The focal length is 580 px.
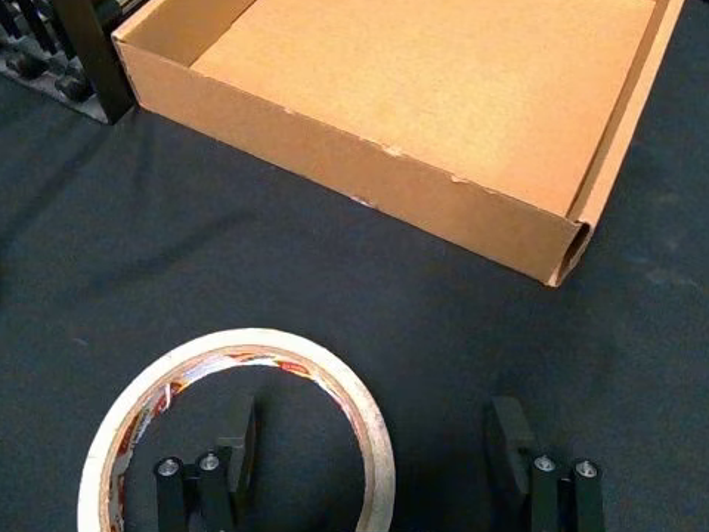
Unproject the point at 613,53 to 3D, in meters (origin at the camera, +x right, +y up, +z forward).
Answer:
(0.127, 0.104, 0.280)

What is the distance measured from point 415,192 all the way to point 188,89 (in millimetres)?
103

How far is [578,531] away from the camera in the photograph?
0.471ft

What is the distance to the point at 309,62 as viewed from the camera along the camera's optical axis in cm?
27.8

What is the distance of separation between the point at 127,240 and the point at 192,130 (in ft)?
0.20

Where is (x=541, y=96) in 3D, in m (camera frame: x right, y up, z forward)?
(0.086, 0.078, 0.264)

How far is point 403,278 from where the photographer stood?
8.55 inches

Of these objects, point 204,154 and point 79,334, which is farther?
point 204,154

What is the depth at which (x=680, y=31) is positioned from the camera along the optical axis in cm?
29.0

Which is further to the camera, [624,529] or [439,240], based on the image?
[439,240]

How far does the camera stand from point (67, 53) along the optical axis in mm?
232

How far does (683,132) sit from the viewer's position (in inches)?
9.99

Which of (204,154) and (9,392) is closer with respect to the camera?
(9,392)

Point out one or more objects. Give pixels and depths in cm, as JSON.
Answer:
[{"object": "white tape", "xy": [262, 346], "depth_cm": 19.8}]

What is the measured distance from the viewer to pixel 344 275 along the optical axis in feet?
0.71

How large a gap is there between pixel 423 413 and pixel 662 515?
0.249 ft

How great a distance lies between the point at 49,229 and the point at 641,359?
0.23 meters

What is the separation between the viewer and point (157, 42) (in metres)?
0.25
